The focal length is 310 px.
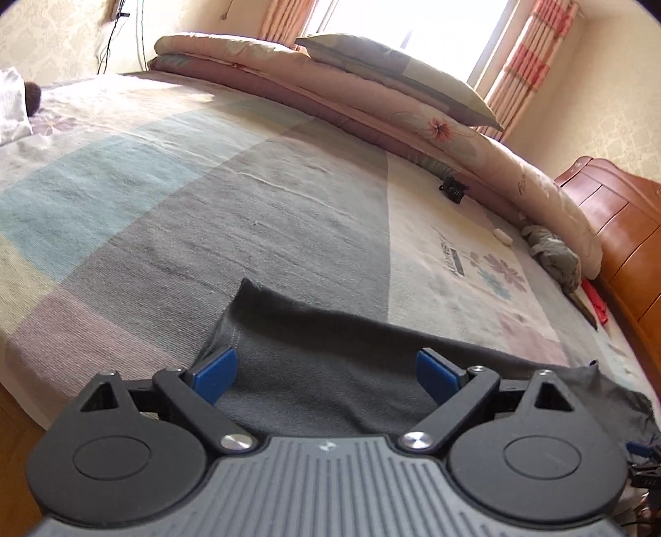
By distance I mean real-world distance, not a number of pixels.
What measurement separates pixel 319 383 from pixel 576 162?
2.167 meters

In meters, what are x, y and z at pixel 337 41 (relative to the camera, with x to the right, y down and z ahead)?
(0.032, -0.728, 0.738)

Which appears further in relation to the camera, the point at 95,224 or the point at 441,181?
the point at 441,181

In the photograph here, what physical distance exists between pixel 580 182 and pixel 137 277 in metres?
2.065

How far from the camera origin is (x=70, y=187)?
0.723ft

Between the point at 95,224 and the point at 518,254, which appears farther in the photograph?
the point at 518,254

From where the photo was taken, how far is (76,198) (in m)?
0.213

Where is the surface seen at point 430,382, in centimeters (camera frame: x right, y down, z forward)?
(4.4, 4.4, 12.0)

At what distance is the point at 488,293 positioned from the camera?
0.404 m

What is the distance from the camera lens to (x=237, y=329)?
0.182 metres

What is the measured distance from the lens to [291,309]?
0.206 meters

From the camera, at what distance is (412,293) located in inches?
12.18

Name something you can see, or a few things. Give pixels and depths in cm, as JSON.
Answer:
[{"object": "dark grey garment", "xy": [330, 355], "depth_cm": 20.2}]

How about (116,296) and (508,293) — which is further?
(508,293)

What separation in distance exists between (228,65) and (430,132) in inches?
26.94

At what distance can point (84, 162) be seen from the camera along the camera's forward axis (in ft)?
0.838

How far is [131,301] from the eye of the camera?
0.176m

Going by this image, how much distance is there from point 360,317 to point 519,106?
2.720m
